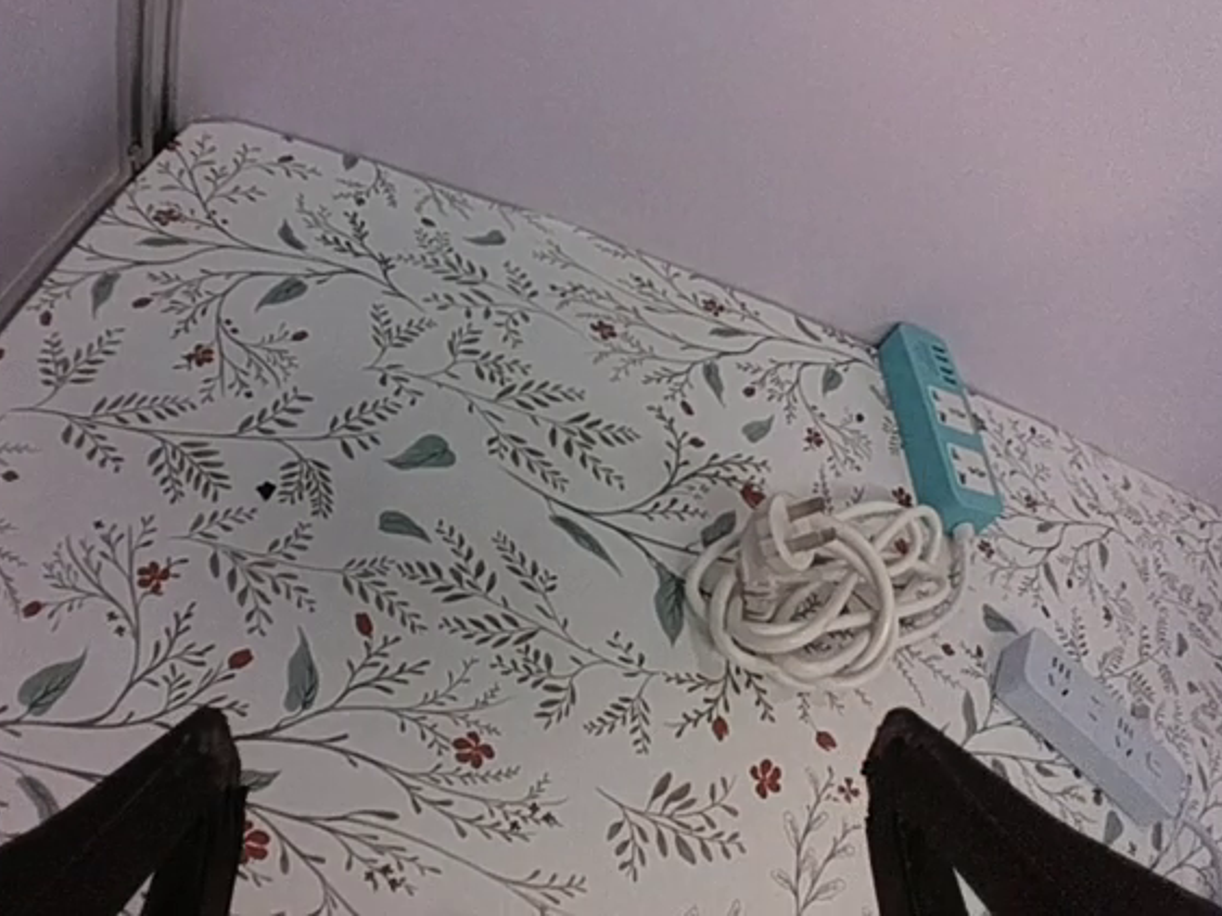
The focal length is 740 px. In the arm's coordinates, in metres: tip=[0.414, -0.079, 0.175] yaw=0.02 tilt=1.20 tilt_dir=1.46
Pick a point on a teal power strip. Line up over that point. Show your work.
Teal power strip: at (951, 472)
Spot straight below the gripper: (387, 860)
Error right in the picture ≈ 0.304 m
Error up in the picture ≈ 0.211 m
Picture right, in the arm's axes = (cos(yaw), sin(yaw)) = (cos(0.02), sin(0.02)) = (1.000, 0.020)
Picture up, in the arm's axes = (-sin(yaw), cos(yaw)) = (-0.020, 1.000)
Move = error right × picture right + error up × picture up = 0.304 × (1.000, 0.020) + 0.211 × (-0.020, 1.000) = (0.300, 0.217) m
Goal = tip + move = (0.414, -0.079) + (0.300, 0.217) = (0.714, 0.138) m
Length of the move = √(0.300² + 0.217²) = 0.370 m
Lined up already (within 0.02 m)? 0.370 ≥ 0.02, so no
